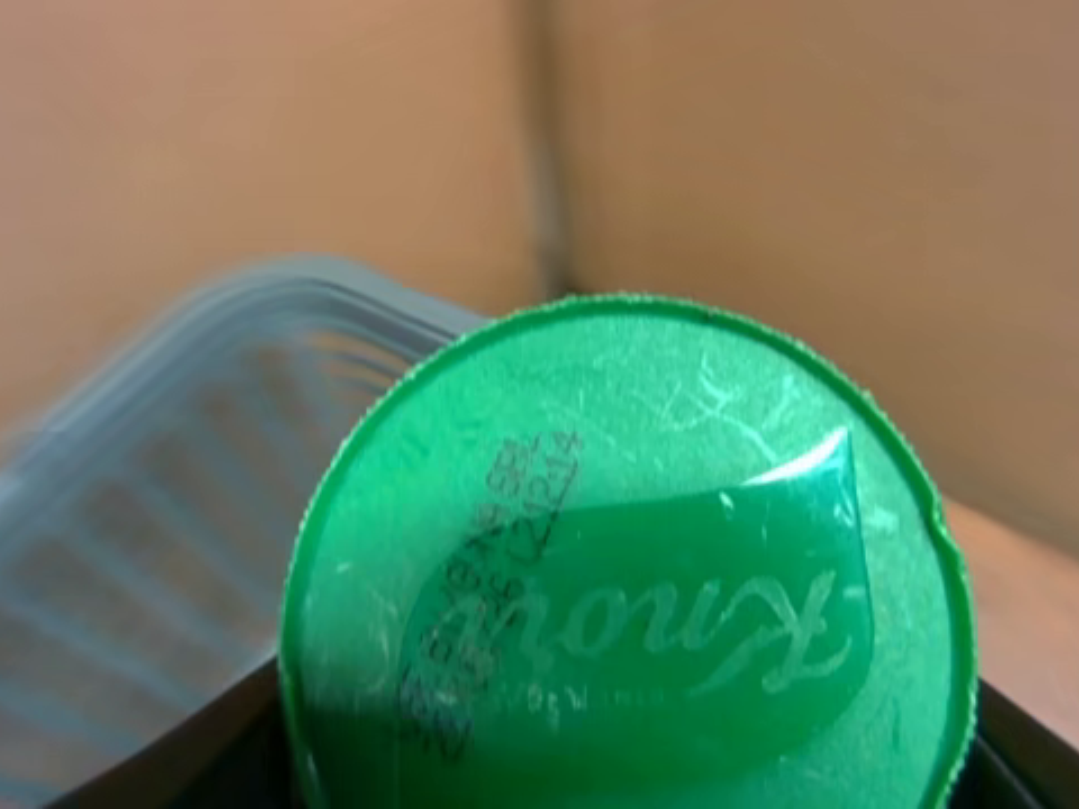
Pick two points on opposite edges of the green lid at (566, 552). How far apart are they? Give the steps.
Actual size ≈ 6.5 cm
Edges: (295, 554), (955, 550)
Size in pixels = sqrt((955 - 295)^2 + (554 - 550)^2) = 660 px
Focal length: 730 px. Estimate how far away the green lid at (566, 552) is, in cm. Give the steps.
Distance from the camera = focal length * actual size / size in pixels = 730 * 6.5 / 660 = 7.2 cm
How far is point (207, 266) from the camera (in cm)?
45.5
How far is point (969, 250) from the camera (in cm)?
48.7
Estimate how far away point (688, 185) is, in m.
0.612
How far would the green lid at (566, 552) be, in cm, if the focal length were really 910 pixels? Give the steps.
Distance from the camera = focal length * actual size / size in pixels = 910 * 6.5 / 660 = 9.0 cm
